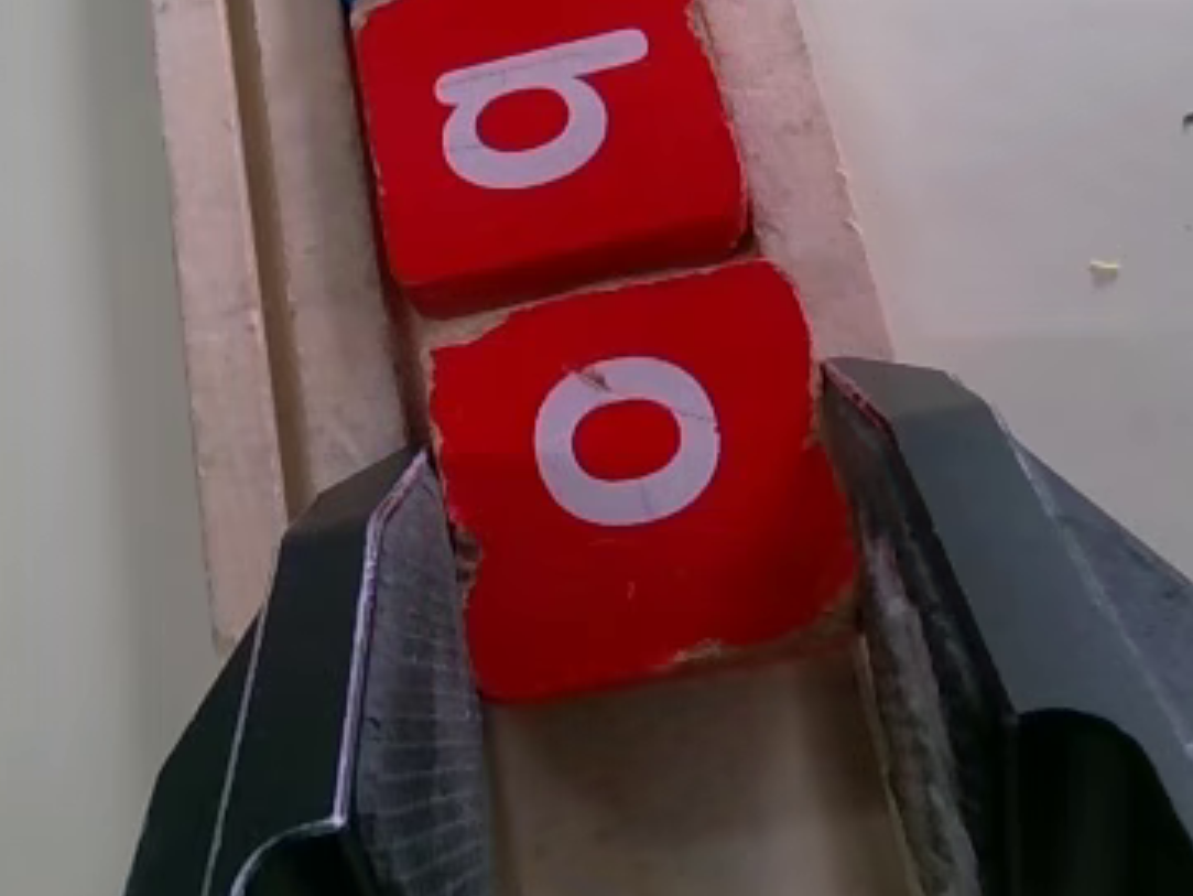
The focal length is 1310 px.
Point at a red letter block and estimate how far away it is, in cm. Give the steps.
Position in the image: (642, 490)
Opposite edges: (601, 293), (674, 666)
Size in pixels = sqrt((674 - 601)^2 + (666 - 293)^2) = 380 px
Real size: about 3.0 cm
Distance = focal length * real size / size in pixels = 1310 * 3.0 / 380 = 10.3 cm
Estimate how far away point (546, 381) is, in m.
0.098
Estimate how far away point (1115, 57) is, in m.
0.121
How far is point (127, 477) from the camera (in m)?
0.115
